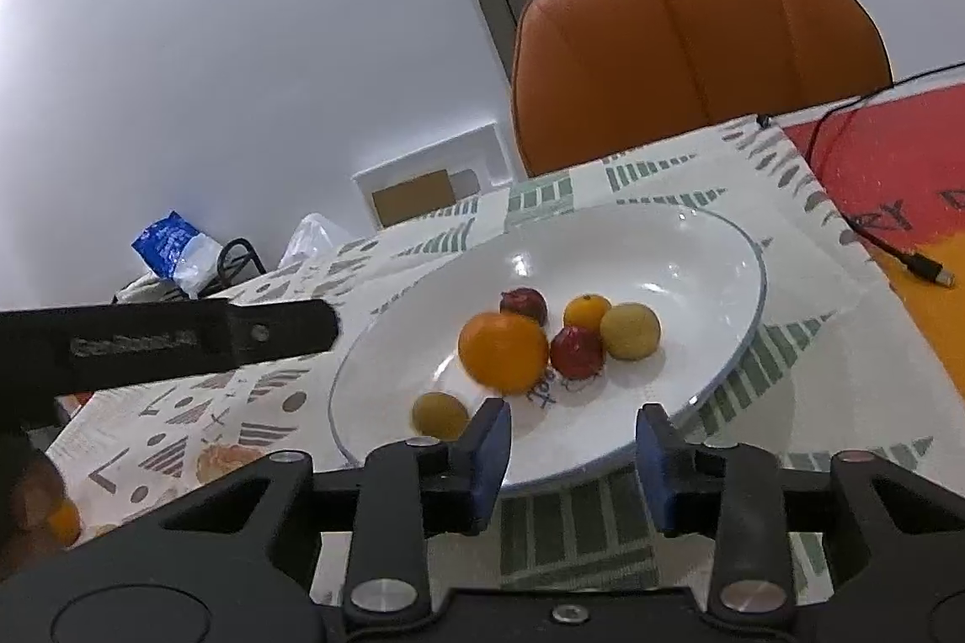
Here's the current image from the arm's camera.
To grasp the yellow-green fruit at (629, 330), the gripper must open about 0.027 meters.
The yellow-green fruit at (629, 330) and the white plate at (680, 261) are 0.056 meters apart.
